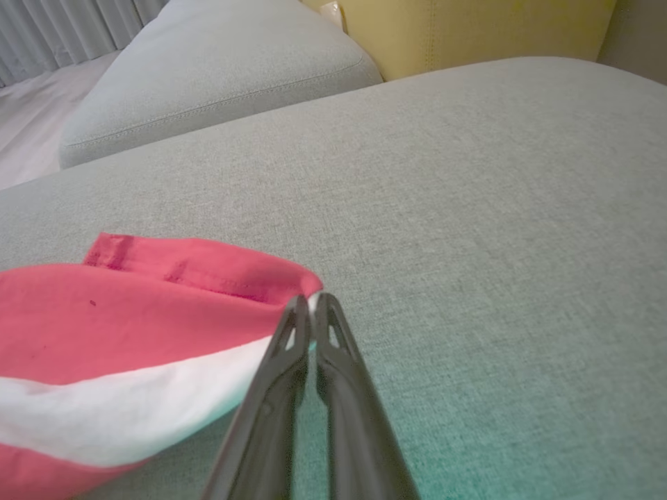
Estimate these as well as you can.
range the red cloth @ (72, 326) to point (381, 128) = 9.3 in
point (105, 96) to point (540, 322) dist = 27.6 in
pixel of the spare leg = no spare leg visible
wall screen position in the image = wall screen not found
closest to lens, point (633, 26) or point (76, 94) = point (633, 26)
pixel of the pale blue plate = not found
